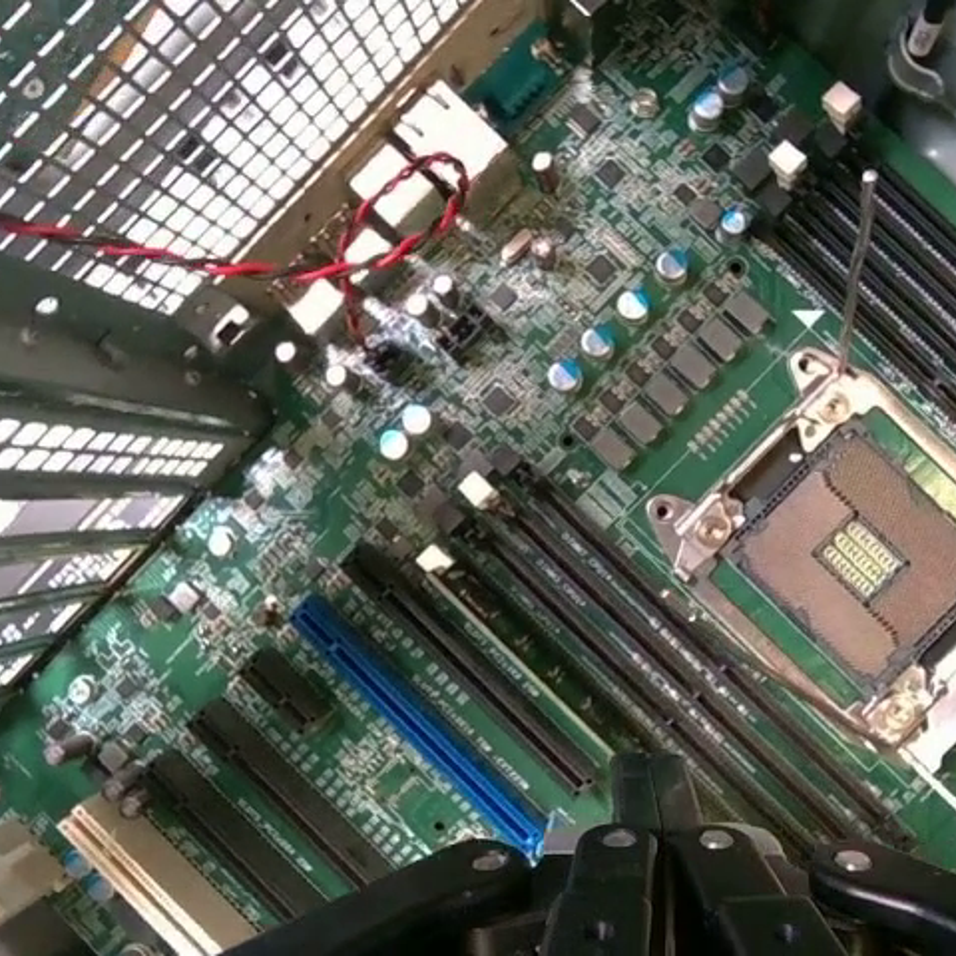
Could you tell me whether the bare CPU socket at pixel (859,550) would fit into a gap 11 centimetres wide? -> Yes.
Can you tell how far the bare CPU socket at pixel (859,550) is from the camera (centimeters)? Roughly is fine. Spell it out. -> Twenty-one centimetres.
